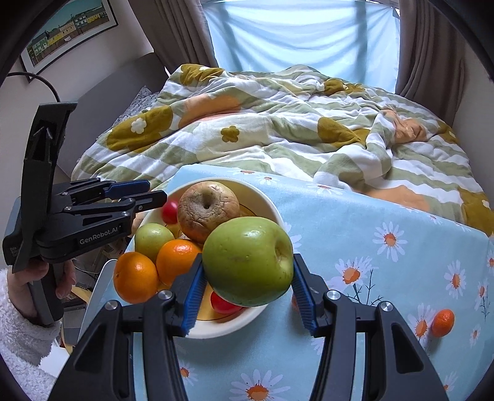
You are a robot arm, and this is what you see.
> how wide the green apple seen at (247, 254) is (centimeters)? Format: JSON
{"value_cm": 4.9}
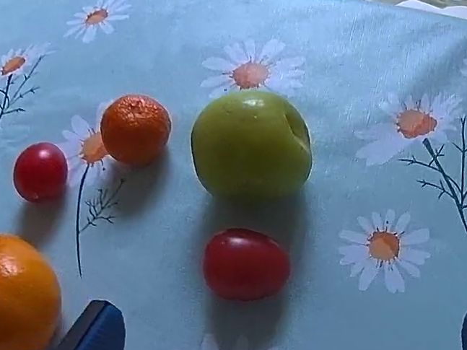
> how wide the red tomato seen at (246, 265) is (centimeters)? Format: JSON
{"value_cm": 3.5}
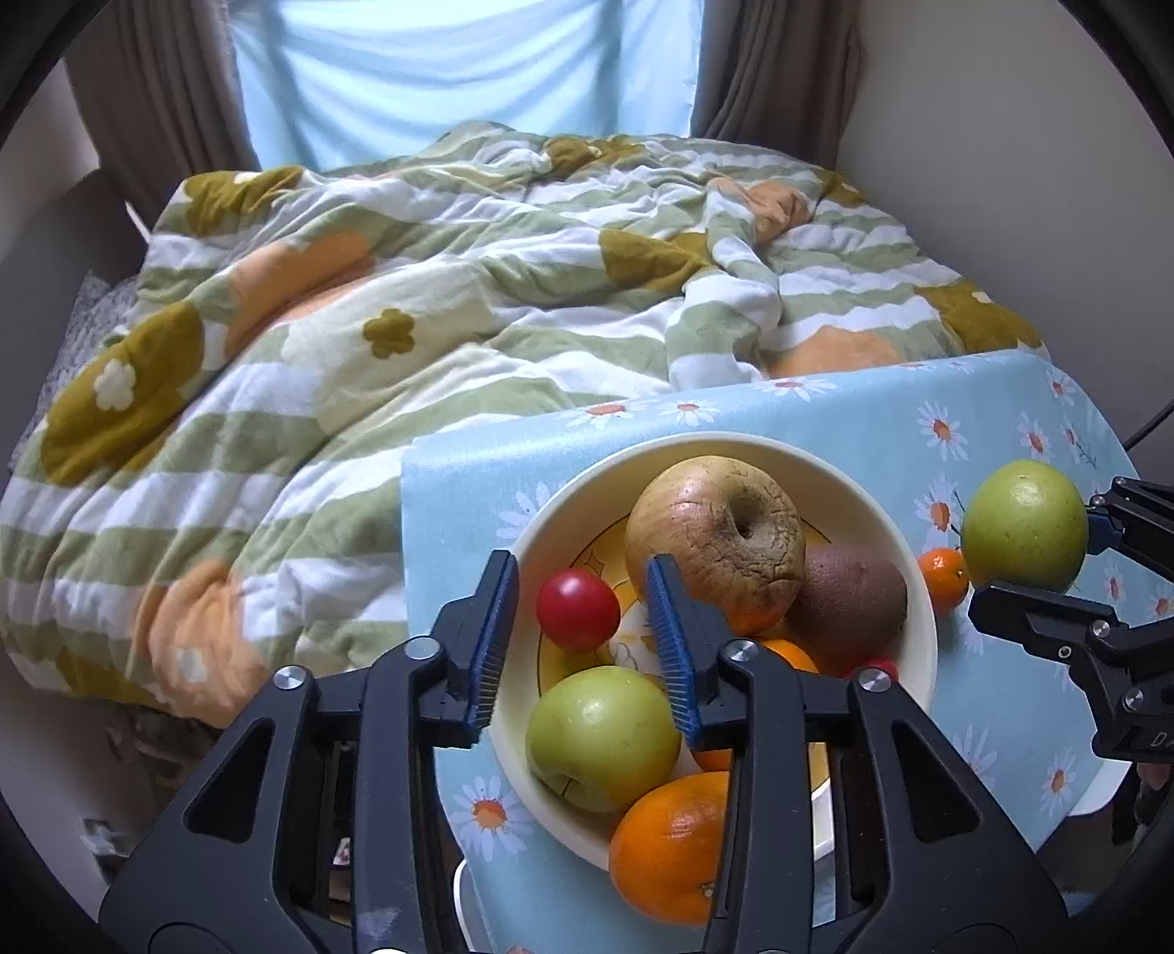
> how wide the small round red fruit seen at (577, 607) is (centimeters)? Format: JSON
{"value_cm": 3.4}
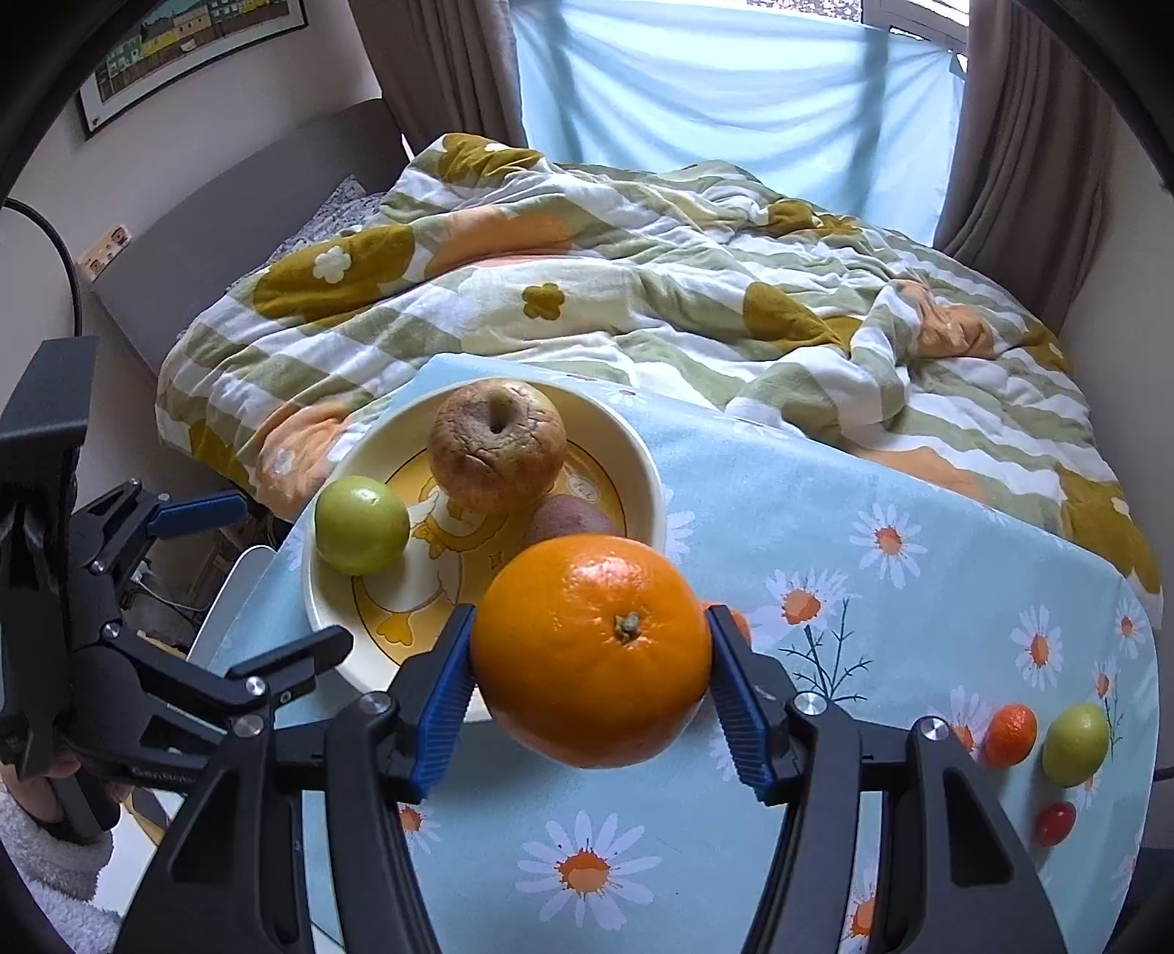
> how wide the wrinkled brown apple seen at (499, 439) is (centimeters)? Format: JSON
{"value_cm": 6.8}
